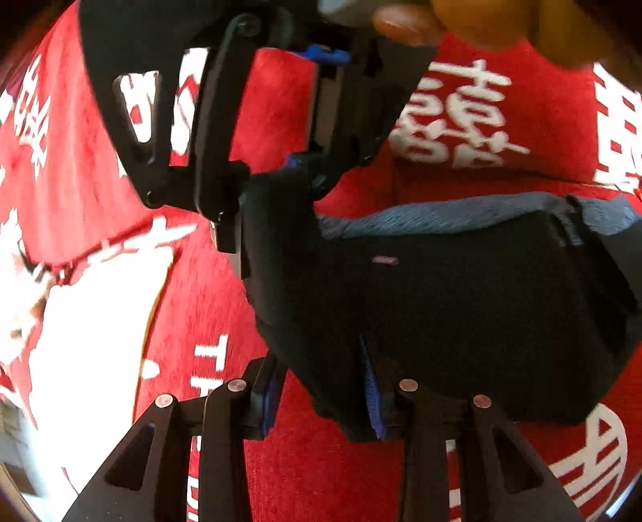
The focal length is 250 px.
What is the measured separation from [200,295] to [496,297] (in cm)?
28.1

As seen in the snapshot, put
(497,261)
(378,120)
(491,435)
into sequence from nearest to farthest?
(491,435) → (378,120) → (497,261)

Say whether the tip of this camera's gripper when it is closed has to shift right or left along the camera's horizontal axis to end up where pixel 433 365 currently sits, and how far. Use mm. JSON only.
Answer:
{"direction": "right", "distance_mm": 74}

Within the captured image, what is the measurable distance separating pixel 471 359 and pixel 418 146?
0.215 m

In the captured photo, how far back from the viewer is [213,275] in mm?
253

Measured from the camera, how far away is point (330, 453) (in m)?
0.134

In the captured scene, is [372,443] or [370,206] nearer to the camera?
[372,443]

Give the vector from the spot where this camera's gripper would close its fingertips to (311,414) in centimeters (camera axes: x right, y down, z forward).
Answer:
(-0.7, 6.3, 2.0)

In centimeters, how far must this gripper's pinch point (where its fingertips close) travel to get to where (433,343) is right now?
7.9

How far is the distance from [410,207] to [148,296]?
1.035 feet

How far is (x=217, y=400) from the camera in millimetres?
65

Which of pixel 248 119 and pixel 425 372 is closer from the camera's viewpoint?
pixel 425 372

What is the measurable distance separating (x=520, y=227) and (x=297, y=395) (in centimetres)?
24.3

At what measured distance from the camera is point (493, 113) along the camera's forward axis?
0.186m

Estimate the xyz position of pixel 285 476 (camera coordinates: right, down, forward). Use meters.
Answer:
(-0.025, 0.141, 0.126)

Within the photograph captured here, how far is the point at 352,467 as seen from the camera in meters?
0.127

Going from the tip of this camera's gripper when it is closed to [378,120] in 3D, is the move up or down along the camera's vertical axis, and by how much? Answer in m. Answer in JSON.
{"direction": "up", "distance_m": 0.100}

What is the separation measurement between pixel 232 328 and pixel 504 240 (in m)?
0.264

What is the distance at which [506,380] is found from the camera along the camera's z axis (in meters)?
0.123

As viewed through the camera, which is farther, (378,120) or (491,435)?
(378,120)

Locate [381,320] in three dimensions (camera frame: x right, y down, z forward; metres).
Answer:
(0.041, 0.033, 0.166)

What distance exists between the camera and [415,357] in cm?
14.8

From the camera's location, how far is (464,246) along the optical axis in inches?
7.23

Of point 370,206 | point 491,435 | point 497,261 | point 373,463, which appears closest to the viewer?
point 491,435

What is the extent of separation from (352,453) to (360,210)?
227 millimetres

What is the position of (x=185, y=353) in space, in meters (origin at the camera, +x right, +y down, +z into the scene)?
(-0.139, 0.083, 0.215)

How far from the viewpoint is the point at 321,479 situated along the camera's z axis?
0.407 ft
